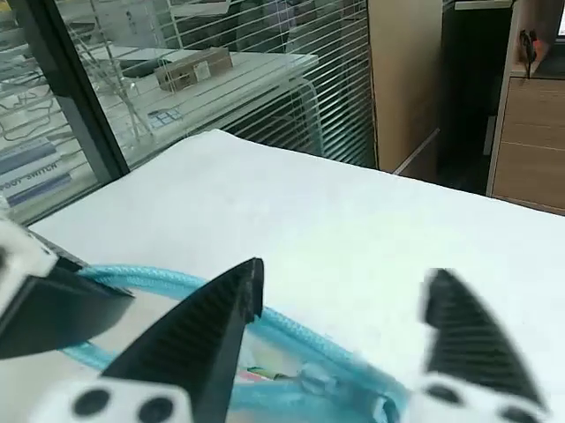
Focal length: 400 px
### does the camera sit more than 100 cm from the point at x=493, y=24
Yes.

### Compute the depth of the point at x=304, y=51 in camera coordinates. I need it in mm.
987 mm.

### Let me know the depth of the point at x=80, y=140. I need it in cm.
65.7 cm.

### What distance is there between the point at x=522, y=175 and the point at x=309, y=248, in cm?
102.3 cm.

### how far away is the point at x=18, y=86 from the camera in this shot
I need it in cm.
57.5 cm.

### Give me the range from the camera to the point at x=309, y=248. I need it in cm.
44.9 cm.

